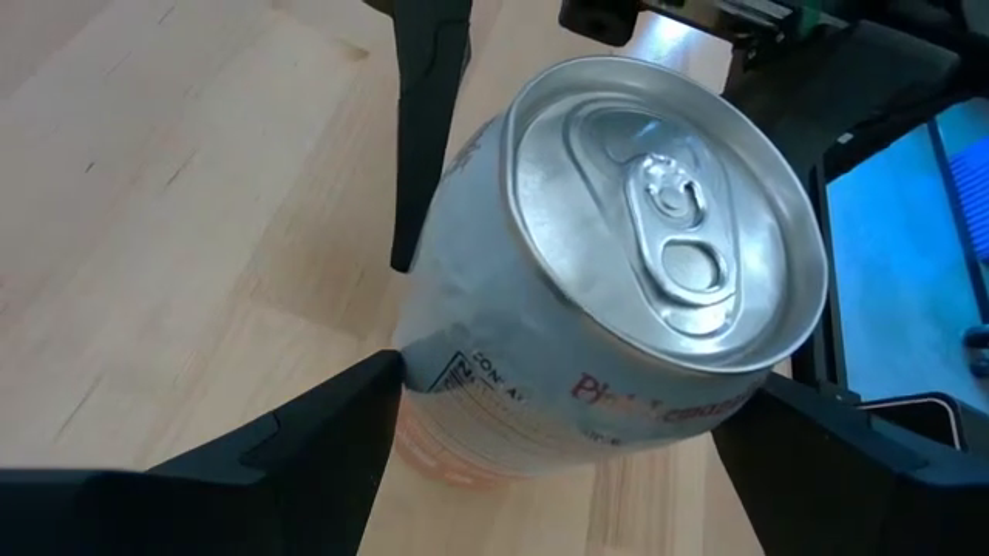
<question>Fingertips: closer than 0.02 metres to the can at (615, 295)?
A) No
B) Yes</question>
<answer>A</answer>
